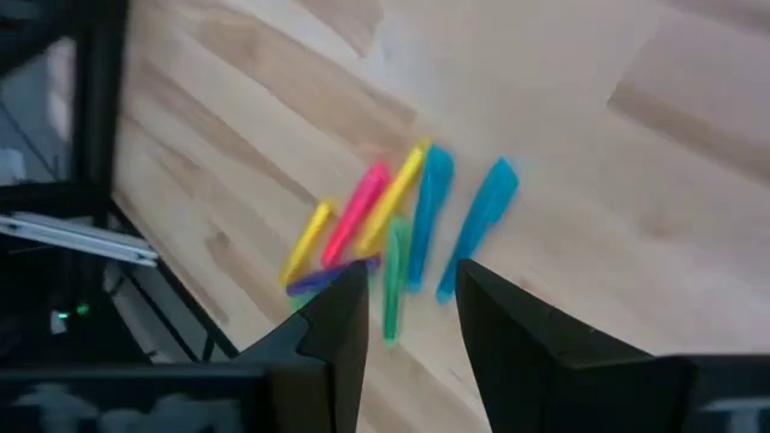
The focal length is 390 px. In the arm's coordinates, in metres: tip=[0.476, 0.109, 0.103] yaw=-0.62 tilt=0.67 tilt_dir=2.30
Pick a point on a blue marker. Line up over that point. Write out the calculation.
Blue marker: at (498, 188)
Where the gripper would land: (538, 214)
Offset right in the image ~ -0.021 m
Offset up in the image ~ 0.010 m
Image right, in the arm's axes = (cos(yaw), sin(yaw)) = (cos(-0.62), sin(-0.62)) = (0.814, -0.581)
Image up, in the arm's axes = (-sin(yaw), cos(yaw)) = (0.581, 0.814)
Move = offset right * image right + offset up * image up = -0.021 * (0.814, -0.581) + 0.010 * (0.581, 0.814) = (-0.011, 0.020) m
Goal = tip + move = (0.476, 0.109) + (-0.011, 0.020) = (0.465, 0.129) m
Distance to move = sqrt((-0.011)**2 + 0.020**2) = 0.023 m
Lined up to begin with (within 0.02 m)? 0.023 >= 0.02, so no
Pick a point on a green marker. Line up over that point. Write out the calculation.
Green marker: at (397, 254)
Where the gripper would land: (538, 214)
Offset right in the image ~ -0.076 m
Offset up in the image ~ -0.033 m
Image right, in the arm's axes = (cos(yaw), sin(yaw)) = (cos(-0.62), sin(-0.62)) = (0.814, -0.581)
Image up, in the arm's axes = (-sin(yaw), cos(yaw)) = (0.581, 0.814)
Move = offset right * image right + offset up * image up = -0.076 * (0.814, -0.581) + (-0.033) * (0.581, 0.814) = (-0.081, 0.017) m
Goal = tip + move = (0.476, 0.109) + (-0.081, 0.017) = (0.395, 0.126) m
Distance to move = sqrt((-0.081)**2 + 0.017**2) = 0.083 m
Lined up to begin with (within 0.02 m)? 0.083 >= 0.02, so no
